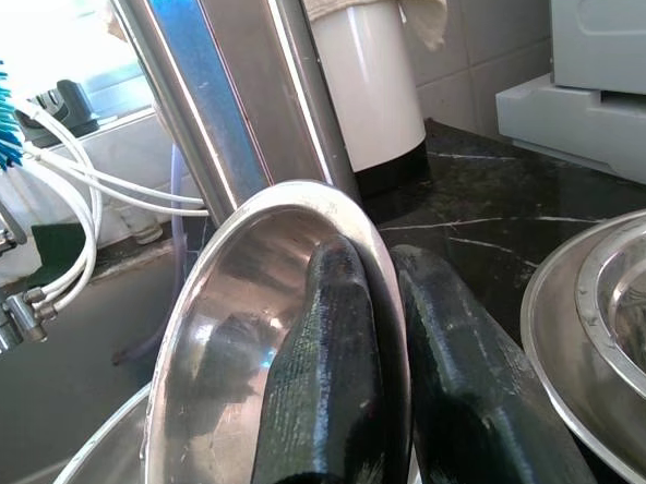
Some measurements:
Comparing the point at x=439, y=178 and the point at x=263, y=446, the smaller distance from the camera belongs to the point at x=263, y=446.
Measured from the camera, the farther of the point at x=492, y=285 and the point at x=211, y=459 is the point at x=492, y=285.
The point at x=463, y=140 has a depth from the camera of 48 centimeters.
